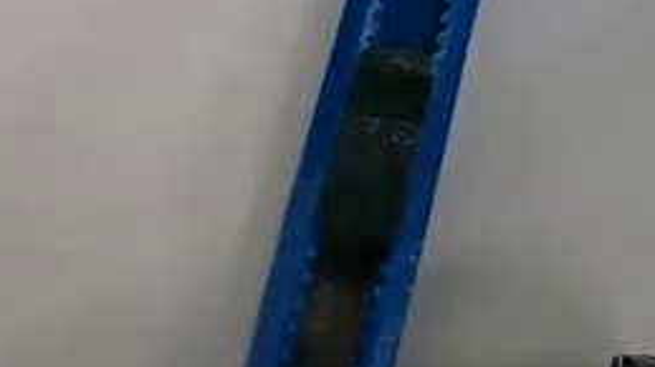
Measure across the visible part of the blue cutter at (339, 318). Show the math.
True size ≈ 1.4 cm
Opposite edges: (264, 299), (398, 334)
Size in pixels = √((398 − 264)² + (334 − 299)²) = 138 px
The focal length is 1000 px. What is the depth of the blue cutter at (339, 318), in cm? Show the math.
Distance = focal length × true size ÷ size in pixels = 1000 × 1.4 ÷ 138 = 10.1 cm
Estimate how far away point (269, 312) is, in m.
0.103
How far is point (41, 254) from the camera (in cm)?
11.1
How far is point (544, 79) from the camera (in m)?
0.107
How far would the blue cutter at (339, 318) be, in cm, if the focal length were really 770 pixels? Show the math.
Distance = focal length × true size ÷ size in pixels = 770 × 1.4 ÷ 138 = 7.8 cm
